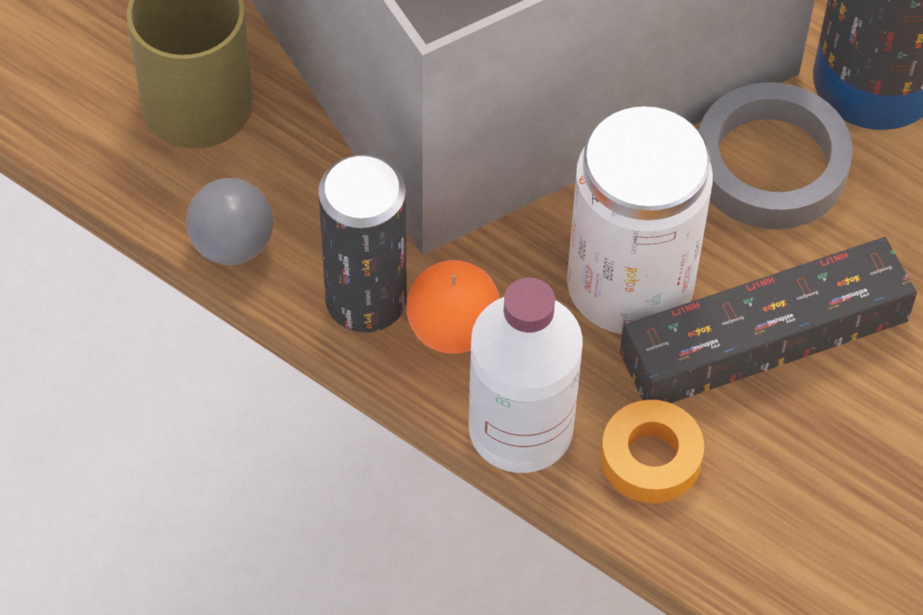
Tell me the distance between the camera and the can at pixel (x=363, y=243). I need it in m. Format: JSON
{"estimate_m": 1.57}

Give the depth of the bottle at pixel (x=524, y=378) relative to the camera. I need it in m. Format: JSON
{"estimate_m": 1.52}

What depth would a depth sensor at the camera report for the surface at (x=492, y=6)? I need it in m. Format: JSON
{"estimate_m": 1.80}

